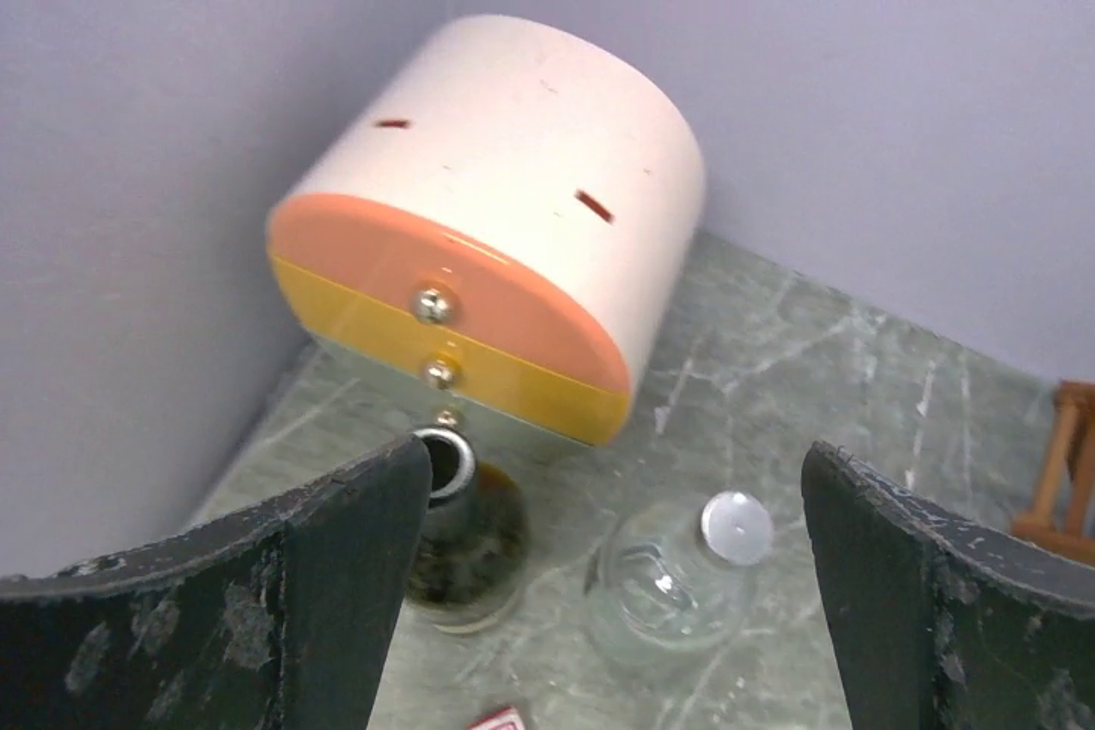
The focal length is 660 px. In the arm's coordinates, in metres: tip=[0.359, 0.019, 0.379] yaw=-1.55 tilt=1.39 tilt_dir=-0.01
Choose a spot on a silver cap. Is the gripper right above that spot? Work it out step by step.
Silver cap: at (735, 516)
Spot straight below the gripper: (530, 633)
Error right in the picture ≈ 0.076 m
Error up in the picture ≈ 0.025 m
Picture right, in the arm's axes = (cos(yaw), sin(yaw)) = (cos(-1.55), sin(-1.55)) = (0.021, -1.000)
Picture up, in the arm's axes = (-sin(yaw), cos(yaw)) = (1.000, 0.021)
Move = error right × picture right + error up × picture up = 0.076 × (0.021, -1.000) + 0.025 × (1.000, 0.021) = (0.027, -0.075) m
Goal = tip + move = (0.359, 0.019) + (0.027, -0.075) = (0.386, -0.056) m
Distance to move = √(0.027² + (-0.075)²) = 0.080 m
Lined up (within 0.02 m)? 0.080 ≥ 0.02, so no
